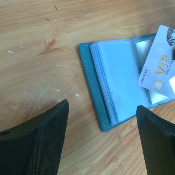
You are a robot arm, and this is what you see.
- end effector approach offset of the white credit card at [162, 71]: 7.1 cm
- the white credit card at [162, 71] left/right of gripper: right
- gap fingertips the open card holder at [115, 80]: 4.7 cm
